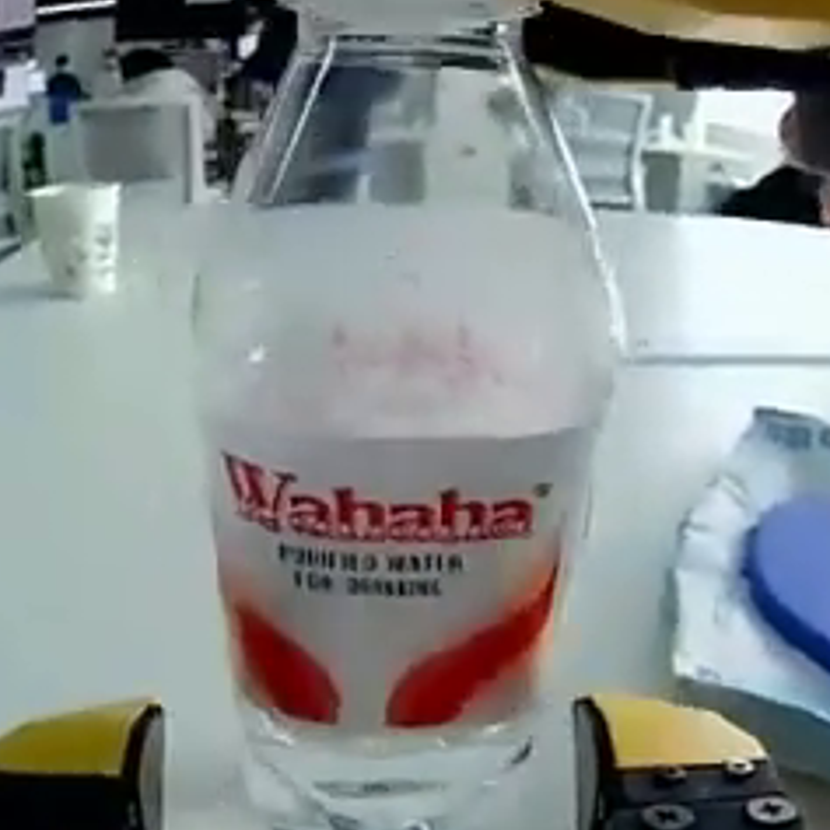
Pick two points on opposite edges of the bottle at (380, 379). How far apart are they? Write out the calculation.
True size ~ 4.8 cm
Edge pixels: (198, 340), (598, 426)
Apparent size = sqrt((598 - 198)**2 + (426 - 340)**2) = 409 px
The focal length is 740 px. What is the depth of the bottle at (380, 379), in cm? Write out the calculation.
Distance = focal length * true size / apparent size = 740 * 4.8 / 409 = 8.7 cm
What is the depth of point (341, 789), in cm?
10.7
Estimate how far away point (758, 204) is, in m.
2.310
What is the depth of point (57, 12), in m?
4.565
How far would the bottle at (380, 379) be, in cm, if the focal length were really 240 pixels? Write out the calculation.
Distance = focal length * true size / apparent size = 240 * 4.8 / 409 = 2.8 cm
